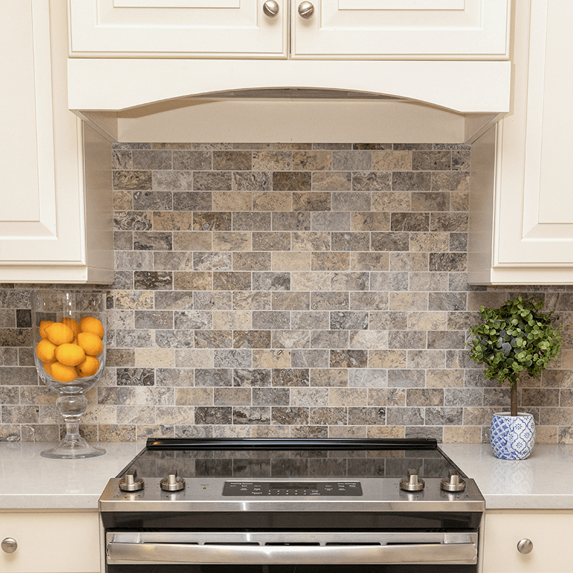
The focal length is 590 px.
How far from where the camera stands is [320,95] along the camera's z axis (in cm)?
166

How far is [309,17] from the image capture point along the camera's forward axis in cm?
135

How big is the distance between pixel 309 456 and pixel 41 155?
1.08m

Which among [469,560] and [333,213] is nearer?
[469,560]

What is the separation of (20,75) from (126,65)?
31 cm

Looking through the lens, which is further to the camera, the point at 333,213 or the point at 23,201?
the point at 333,213

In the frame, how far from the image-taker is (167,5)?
4.44 ft

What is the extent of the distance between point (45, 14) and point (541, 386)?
67.5 inches

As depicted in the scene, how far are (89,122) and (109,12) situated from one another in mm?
279

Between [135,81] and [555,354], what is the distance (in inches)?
50.9

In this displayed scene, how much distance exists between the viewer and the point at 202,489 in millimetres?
1372

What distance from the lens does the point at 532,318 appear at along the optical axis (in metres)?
1.58

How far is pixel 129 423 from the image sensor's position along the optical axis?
1.80 meters

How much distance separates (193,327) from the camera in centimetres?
179

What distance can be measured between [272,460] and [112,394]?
54 centimetres

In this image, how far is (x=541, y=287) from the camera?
1.78 metres

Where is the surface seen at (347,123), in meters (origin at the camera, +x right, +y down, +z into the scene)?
(0.18, -0.48, 1.74)

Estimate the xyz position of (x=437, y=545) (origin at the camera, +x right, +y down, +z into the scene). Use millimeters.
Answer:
(331, 570, 1277)

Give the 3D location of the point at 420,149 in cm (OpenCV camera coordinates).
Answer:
(40, -41, 176)

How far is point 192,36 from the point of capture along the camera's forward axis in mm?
1355
